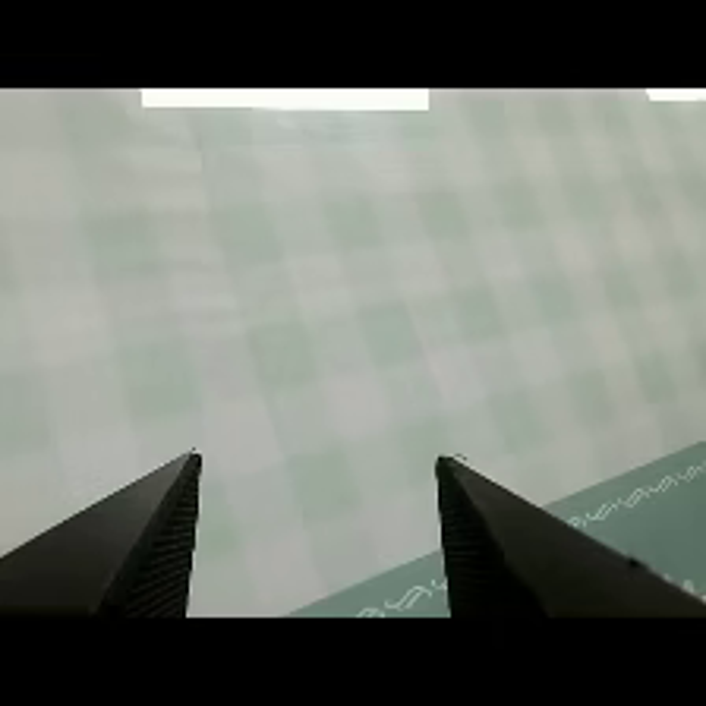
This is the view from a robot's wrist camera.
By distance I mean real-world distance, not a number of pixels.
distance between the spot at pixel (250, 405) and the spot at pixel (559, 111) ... 39 cm
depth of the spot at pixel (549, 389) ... 53 cm
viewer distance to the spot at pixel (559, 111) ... 63 cm
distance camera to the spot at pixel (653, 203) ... 66 cm
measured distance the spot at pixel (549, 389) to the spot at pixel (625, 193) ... 22 cm
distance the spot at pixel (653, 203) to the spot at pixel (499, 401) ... 28 cm
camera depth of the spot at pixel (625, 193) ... 64 cm
